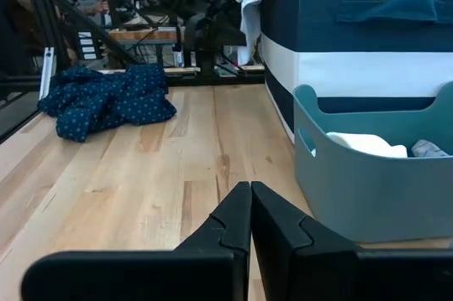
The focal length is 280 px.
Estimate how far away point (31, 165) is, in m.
0.41
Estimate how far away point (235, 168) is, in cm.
40.2
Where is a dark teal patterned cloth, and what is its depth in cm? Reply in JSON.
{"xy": [95, 101], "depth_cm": 47.3}
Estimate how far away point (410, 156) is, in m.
0.41
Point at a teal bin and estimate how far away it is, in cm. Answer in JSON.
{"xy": [383, 199], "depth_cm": 23.7}
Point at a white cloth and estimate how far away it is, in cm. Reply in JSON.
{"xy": [250, 22], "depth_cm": 49.1}
